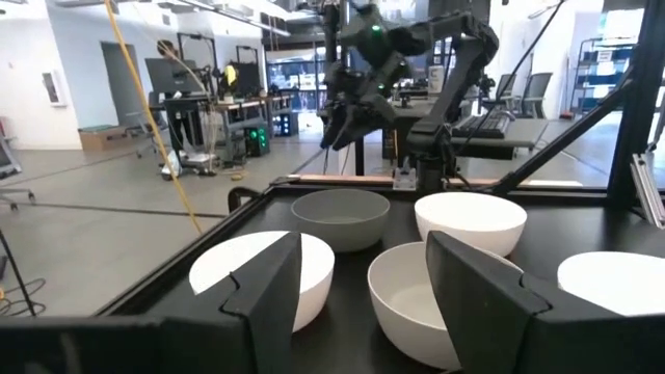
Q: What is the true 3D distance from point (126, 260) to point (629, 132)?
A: 2602 mm.
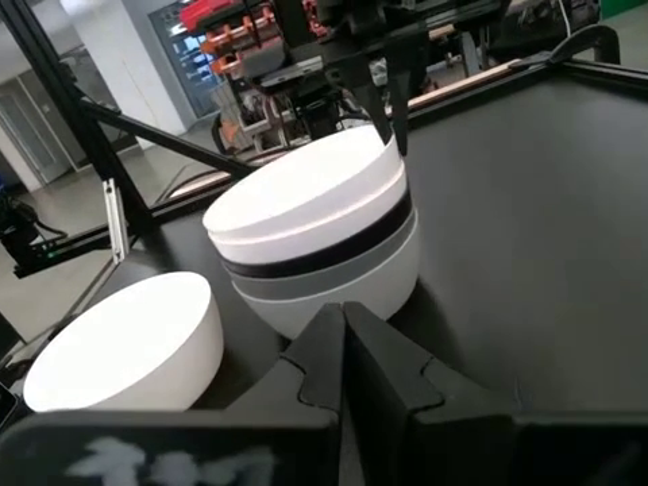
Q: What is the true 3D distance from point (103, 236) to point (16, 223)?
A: 153 mm.
